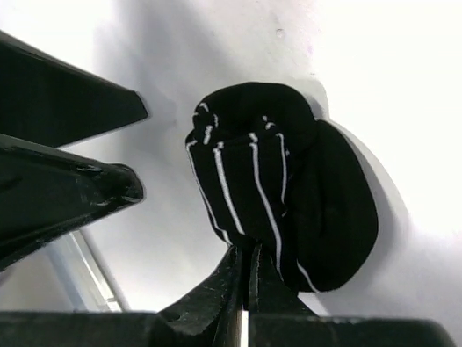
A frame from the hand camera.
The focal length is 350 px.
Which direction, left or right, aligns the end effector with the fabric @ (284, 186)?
Right
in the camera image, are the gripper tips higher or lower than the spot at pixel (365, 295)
Higher
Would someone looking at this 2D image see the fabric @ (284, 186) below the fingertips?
No
